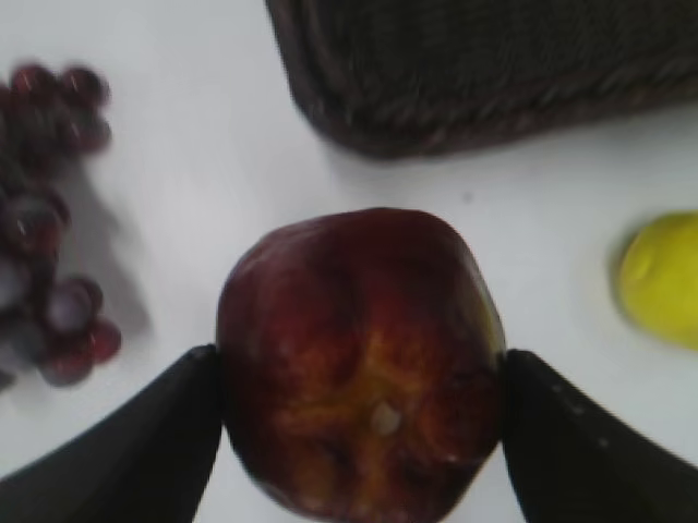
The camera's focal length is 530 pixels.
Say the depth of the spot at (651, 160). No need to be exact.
36 cm

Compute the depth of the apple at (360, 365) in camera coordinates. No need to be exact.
10 cm

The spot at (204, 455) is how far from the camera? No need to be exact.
11 cm

